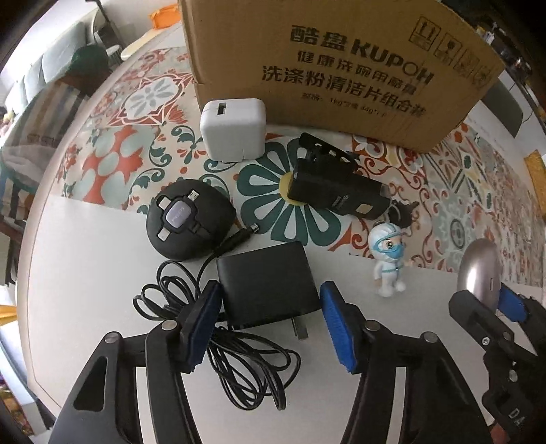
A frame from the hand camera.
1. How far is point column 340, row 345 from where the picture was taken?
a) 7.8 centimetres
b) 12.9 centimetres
a)
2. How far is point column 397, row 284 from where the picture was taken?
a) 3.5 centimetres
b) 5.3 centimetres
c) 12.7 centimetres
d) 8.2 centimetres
c)
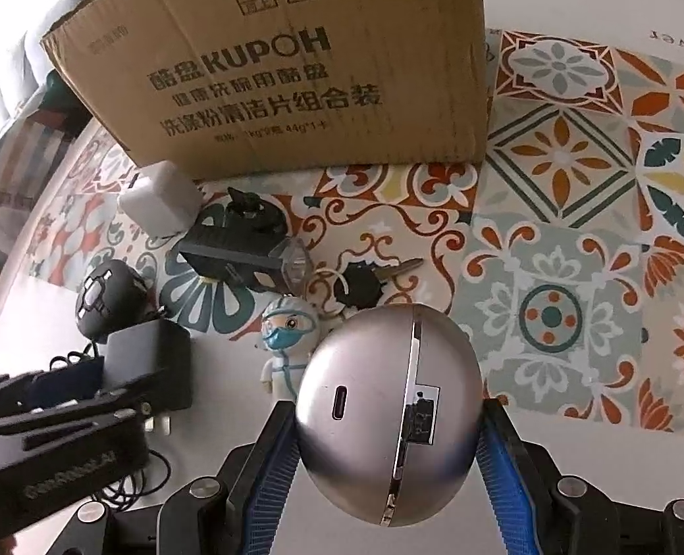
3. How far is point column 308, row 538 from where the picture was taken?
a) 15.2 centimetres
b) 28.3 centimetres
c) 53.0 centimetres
a)
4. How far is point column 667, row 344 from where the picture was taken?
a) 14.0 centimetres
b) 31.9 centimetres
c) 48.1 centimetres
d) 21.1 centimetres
a)
